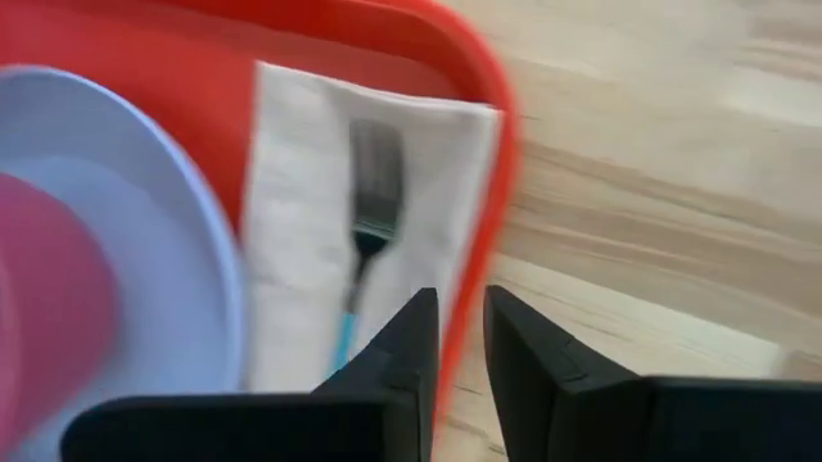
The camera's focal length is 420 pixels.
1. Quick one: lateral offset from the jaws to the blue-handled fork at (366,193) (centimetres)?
left: 3.6
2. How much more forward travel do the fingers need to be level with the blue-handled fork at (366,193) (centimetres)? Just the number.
10.0
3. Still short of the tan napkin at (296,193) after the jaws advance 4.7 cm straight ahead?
yes
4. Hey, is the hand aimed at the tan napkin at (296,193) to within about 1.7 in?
no
